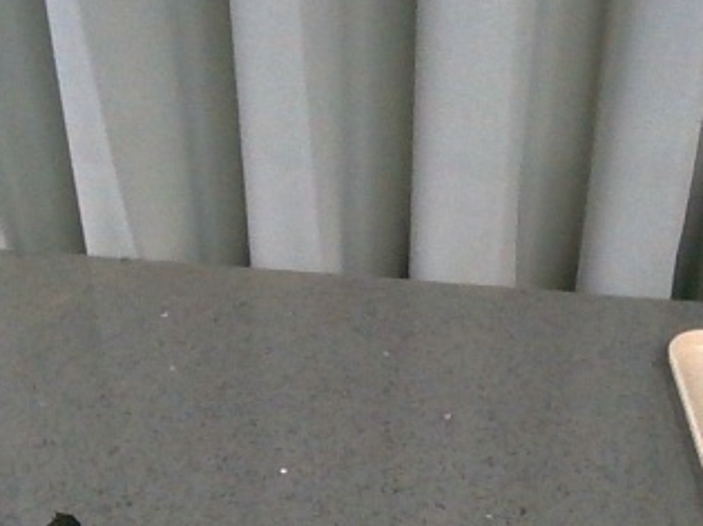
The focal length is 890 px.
If you measured straight from the spot at x=639, y=96 to the spot at x=52, y=442 with a ruler, what would you get? In cm, please. Format: JSON
Answer: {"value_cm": 42.8}
Compute the norm of the vector from the spot at x=550, y=226 to the spot at x=393, y=7. In cm, please. Format: JSON
Answer: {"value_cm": 19.6}
The spot at x=550, y=226 is further than the spot at x=52, y=442 by how much? In cm, please. Format: JSON
Answer: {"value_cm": 17.2}
What's the distance to the spot at x=81, y=480 from the camera position? In cm, please. Format: JSON
Answer: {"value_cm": 47.4}
depth of the spot at x=447, y=400
In cm, please. Format: JSON
Answer: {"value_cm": 54.3}
